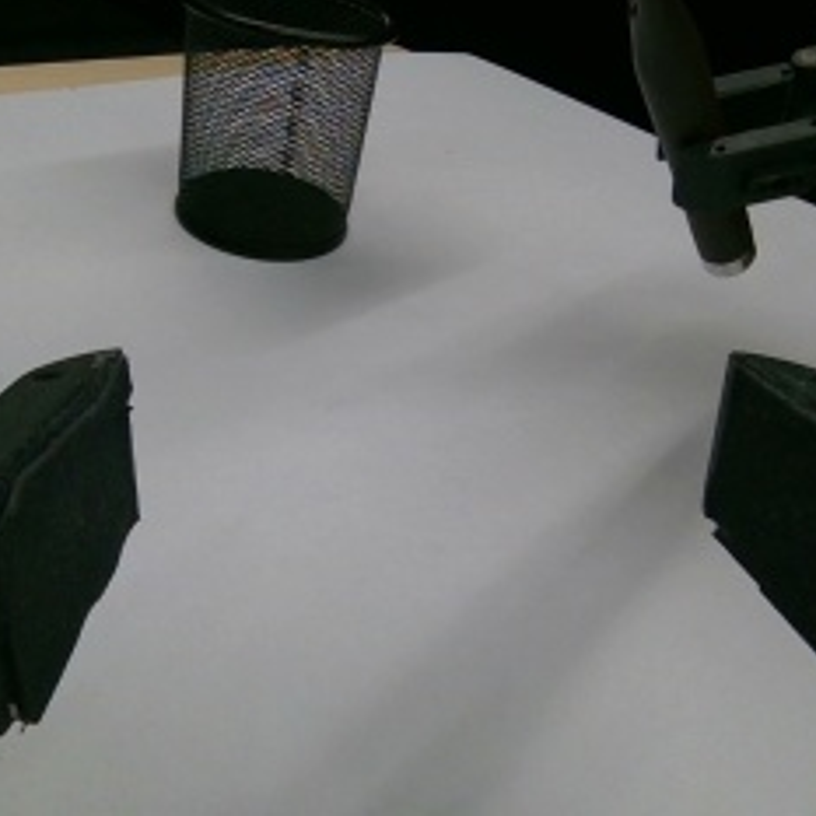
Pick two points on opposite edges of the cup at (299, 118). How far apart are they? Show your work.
Physical span: about 7.6 cm
Opposite edges: (185, 117), (367, 120)
Apparent span = sqrt((367 - 185)^2 + (120 - 117)^2) = 182 px
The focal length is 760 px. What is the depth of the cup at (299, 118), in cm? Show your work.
Depth = focal length * physical span / apparent span = 760 * 7.6 / 182 = 31.7 cm
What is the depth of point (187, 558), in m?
0.21
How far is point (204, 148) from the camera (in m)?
0.32
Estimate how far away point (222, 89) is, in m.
0.30
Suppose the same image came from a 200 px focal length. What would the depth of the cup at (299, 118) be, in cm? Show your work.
Depth = focal length * physical span / apparent span = 200 * 7.6 / 182 = 8.4 cm
